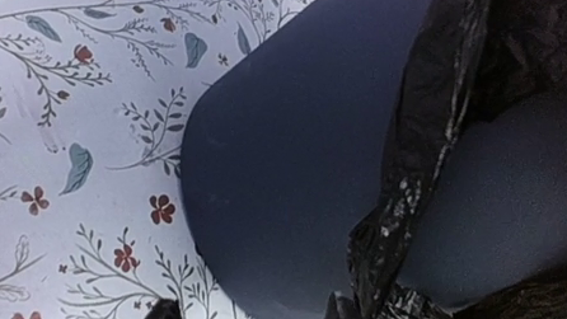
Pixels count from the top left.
- Move the jaws to point at the trash bag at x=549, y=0: how far each way? Round it.
- To face the trash bag head-on, the hand should translate 8 cm right and 7 cm up.
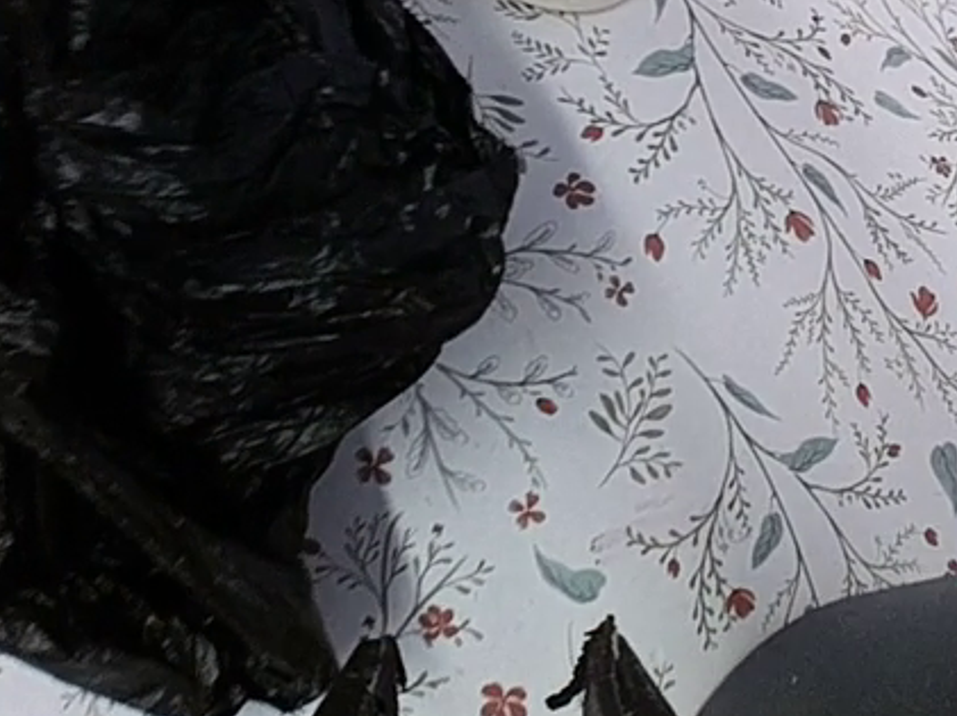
- Move the jaws to point at the trash bag at x=221, y=230: how far each way? Round it.
- To face the trash bag at x=221, y=230 head-on, the hand should translate 6 cm left and 2 cm up.
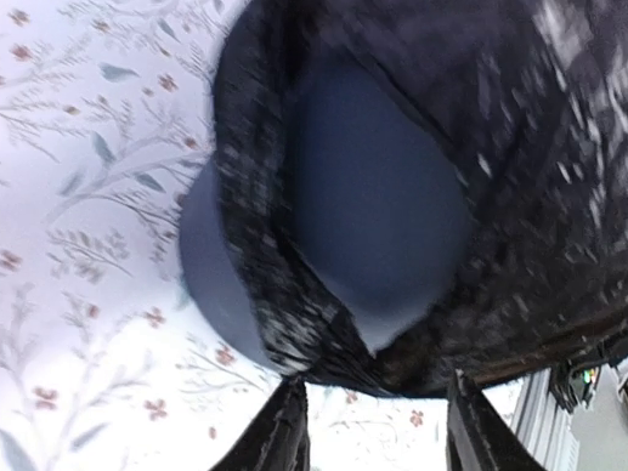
- Move the jaws to point at the trash bag at x=572, y=43: how far each way? Round it.
- To face the trash bag at x=572, y=43 head-on, the hand should translate 5 cm right and 8 cm up.
